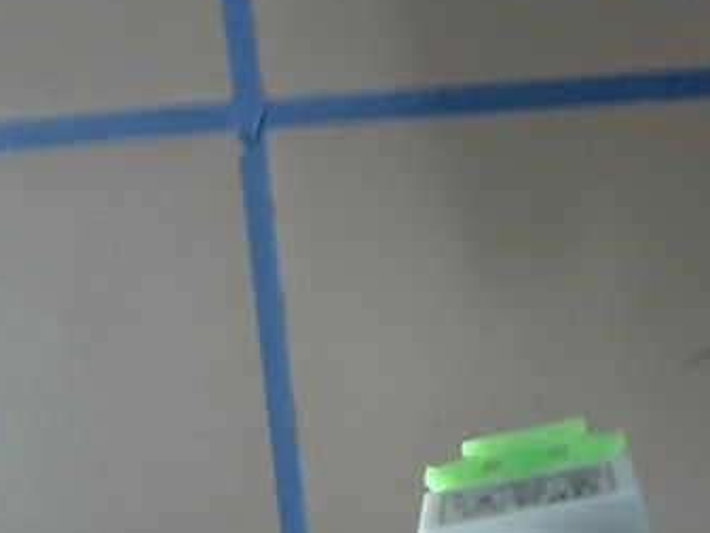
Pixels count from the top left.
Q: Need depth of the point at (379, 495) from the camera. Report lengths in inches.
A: 14.2 in
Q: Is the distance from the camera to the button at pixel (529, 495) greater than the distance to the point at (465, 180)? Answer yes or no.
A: no
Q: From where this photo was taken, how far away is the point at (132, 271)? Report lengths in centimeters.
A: 36.0 cm
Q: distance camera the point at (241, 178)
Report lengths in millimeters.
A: 345 mm
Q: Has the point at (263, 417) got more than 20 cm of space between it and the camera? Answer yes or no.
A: yes
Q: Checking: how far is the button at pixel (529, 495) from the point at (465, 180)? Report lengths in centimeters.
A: 18.2 cm
